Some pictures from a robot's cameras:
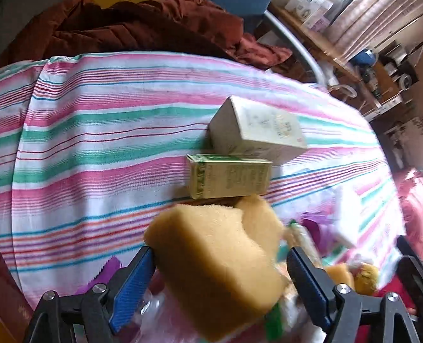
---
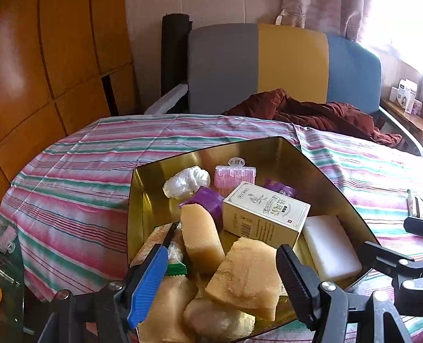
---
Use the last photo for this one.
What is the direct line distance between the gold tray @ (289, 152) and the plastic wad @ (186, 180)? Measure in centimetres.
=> 18.6 cm.
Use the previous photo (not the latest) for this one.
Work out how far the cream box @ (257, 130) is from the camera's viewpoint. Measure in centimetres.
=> 17.3 cm.
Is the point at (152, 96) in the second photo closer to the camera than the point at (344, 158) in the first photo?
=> No.
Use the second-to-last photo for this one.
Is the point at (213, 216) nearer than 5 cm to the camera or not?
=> No.
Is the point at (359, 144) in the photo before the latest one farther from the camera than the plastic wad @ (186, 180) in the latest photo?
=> Yes.
